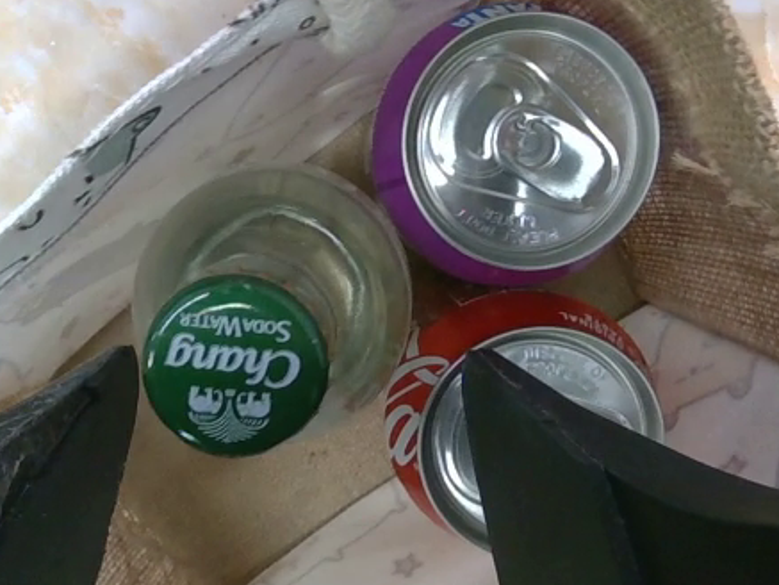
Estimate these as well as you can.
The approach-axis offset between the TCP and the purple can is 3.1 cm.
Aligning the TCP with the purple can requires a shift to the right.
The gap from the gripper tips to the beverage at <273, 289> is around 5.3 cm.
